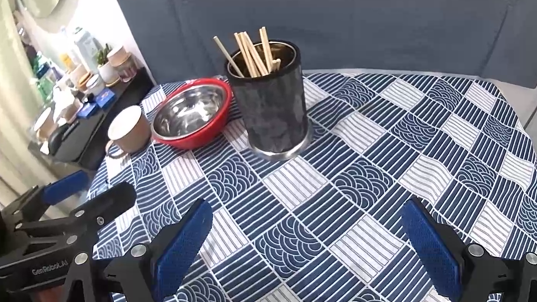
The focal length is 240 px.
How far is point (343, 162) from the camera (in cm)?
37.3
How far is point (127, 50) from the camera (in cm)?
51.5
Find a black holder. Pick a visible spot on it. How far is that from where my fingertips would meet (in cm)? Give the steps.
Where the fingertips would meet: pixel (305, 199), depth ~ 12.9 cm
Black holder: pixel (271, 102), depth ~ 30.4 cm
Forward = object depth - fingertip depth = 30.4 - 12.9 = 17.5 cm
Right of the fingertips ~ -4.3 cm
Down from the fingertips ~ -7.9 cm
Distance = sqrt(forward**2 + right**2 + down**2) = sqrt(17.5**2 + (-4.3)**2 + (-7.9)**2) = 19.7 cm
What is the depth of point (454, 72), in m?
0.48
